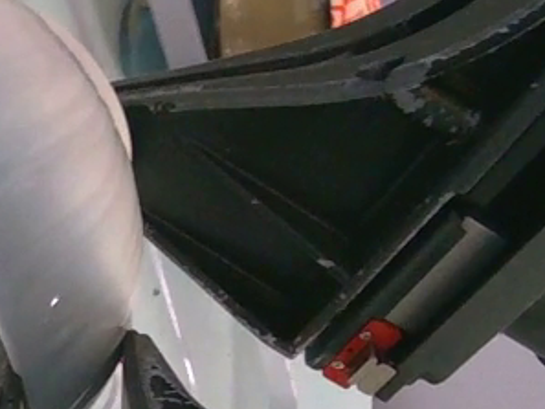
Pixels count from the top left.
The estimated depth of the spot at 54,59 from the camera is 11.9 centimeters.
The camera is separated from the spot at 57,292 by 11.2 centimeters.
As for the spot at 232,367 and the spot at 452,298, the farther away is the spot at 232,367.
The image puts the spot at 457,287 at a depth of 17.2 centimeters.
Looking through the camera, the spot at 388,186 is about 17.8 centimeters away.
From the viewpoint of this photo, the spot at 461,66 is 15.8 centimeters away.
